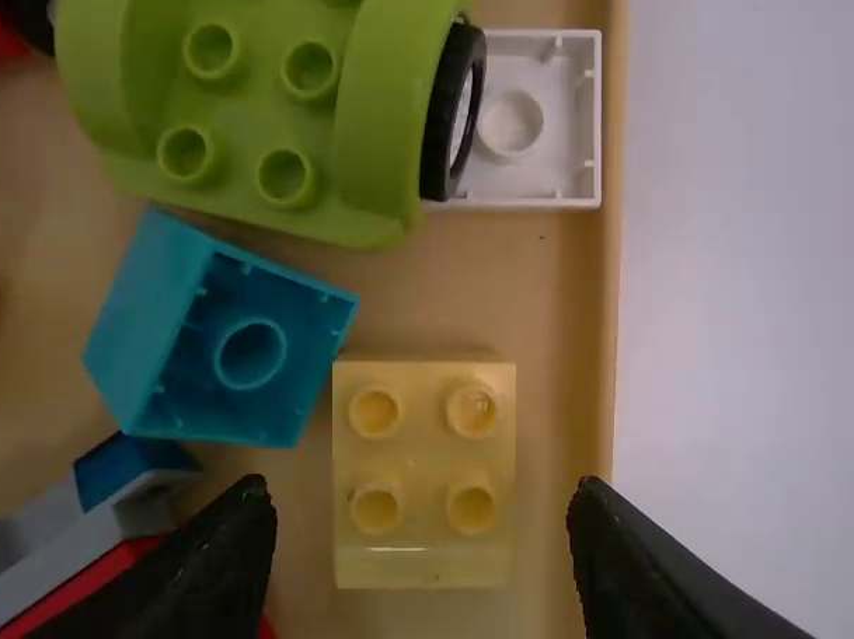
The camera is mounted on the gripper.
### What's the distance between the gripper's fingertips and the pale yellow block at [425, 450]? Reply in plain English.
Measured at the fingertips, my distance to the pale yellow block at [425, 450] is 0.010 m.

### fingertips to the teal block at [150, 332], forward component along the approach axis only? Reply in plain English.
Only counting the approach direction, the teal block at [150, 332] is forward of the fingertip plane by 0.006 m.

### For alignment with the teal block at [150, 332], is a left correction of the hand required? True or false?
true

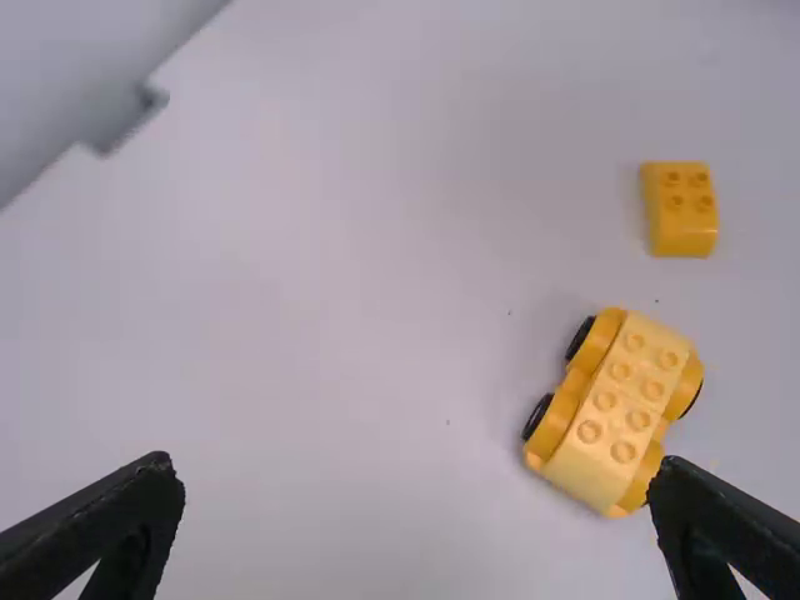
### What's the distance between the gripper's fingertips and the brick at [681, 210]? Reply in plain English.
Measured at the fingertips, my distance to the brick at [681, 210] is 0.252 m.

